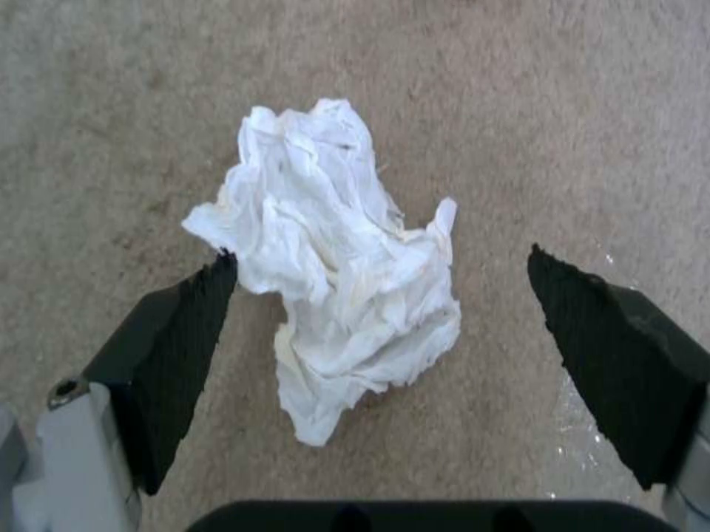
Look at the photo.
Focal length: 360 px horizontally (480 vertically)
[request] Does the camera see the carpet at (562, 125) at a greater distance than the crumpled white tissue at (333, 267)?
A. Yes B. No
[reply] A.
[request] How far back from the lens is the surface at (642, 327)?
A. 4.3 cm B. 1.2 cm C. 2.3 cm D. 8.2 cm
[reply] D.
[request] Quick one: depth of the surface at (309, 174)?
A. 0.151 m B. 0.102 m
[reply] A.
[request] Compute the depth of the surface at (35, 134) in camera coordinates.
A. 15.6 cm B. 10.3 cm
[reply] A.
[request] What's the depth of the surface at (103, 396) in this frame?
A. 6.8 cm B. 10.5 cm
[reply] A.
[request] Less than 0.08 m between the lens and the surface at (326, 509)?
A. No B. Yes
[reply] B.
